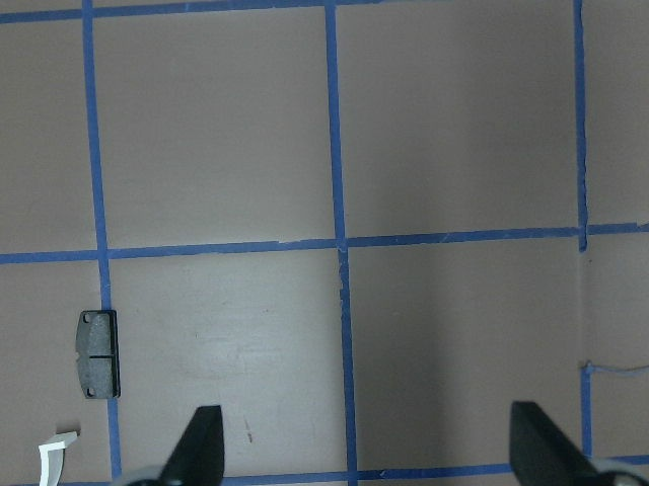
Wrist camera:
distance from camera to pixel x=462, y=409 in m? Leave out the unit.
0.494
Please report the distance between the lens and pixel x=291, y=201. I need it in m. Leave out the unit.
0.467
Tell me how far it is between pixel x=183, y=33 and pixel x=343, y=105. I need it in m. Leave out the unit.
0.166
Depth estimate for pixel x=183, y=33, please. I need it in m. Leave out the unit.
0.448
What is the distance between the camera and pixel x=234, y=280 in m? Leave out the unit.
0.476
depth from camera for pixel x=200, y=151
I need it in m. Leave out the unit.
0.461
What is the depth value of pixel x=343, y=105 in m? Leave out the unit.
0.455
